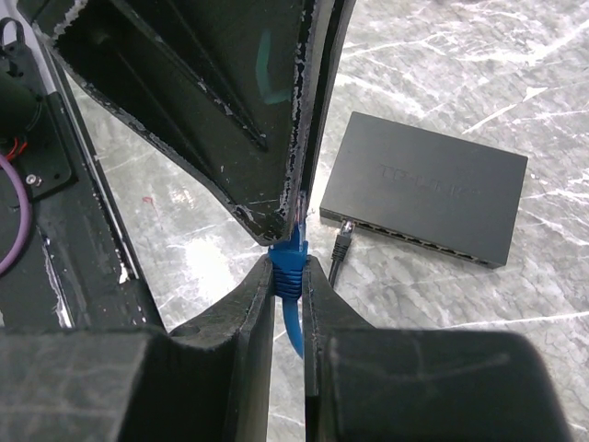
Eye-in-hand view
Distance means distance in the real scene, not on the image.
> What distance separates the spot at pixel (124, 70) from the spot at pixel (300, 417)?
287mm
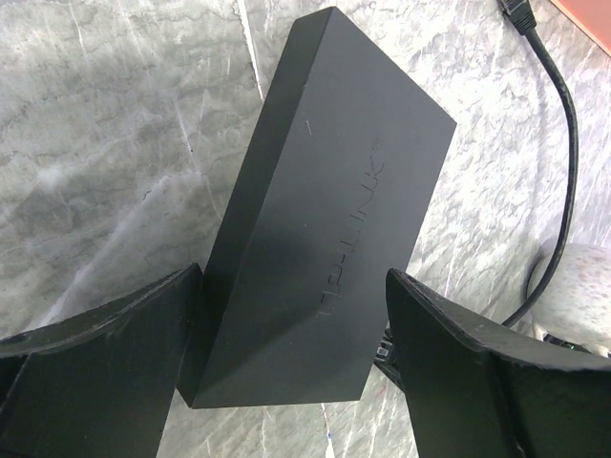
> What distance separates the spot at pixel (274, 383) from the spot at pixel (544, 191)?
330mm
